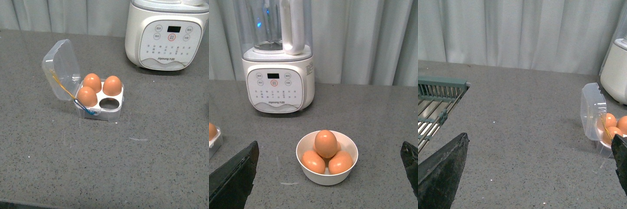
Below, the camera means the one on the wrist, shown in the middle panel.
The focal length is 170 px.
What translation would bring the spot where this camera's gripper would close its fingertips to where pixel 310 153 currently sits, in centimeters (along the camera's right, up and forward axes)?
(-1.3, -7.1, 23.6)

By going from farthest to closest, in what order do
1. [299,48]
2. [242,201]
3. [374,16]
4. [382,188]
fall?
[374,16] → [299,48] → [382,188] → [242,201]

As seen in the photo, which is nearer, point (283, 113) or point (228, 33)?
point (283, 113)

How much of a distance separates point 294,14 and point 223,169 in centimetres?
38.7

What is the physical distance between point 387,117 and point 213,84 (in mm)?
708

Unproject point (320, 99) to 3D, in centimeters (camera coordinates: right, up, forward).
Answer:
(2.4, 1.6, 61.7)

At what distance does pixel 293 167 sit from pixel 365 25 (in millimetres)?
548

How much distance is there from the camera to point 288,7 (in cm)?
38.8

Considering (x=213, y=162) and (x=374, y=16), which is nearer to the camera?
(x=213, y=162)

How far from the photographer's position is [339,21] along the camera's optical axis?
0.628 meters

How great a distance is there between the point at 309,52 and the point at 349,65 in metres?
0.302

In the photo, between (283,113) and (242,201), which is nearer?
(242,201)

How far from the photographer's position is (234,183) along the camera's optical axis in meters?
0.074

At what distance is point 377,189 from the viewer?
31.1 cm

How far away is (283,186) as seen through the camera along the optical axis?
12.51 inches

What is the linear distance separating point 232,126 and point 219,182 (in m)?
0.455

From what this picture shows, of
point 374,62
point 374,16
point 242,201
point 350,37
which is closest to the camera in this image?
point 242,201

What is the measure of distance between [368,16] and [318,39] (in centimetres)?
19.0

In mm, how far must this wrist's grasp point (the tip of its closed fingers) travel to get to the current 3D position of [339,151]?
255

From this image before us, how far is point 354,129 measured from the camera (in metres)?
0.465

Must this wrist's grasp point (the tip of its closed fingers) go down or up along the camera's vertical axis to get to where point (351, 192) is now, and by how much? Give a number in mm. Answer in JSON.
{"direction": "down", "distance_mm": 134}

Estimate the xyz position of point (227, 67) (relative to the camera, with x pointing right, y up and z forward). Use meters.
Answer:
(-0.362, 0.156, 0.722)

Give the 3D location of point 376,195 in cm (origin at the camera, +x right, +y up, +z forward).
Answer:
(11.1, -16.1, 30.1)

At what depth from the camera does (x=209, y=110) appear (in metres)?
0.553

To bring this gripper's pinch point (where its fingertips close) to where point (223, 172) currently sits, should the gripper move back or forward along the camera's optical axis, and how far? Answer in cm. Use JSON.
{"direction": "back", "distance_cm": 2.7}

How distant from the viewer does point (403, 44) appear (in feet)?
2.224

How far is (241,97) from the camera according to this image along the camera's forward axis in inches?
25.00
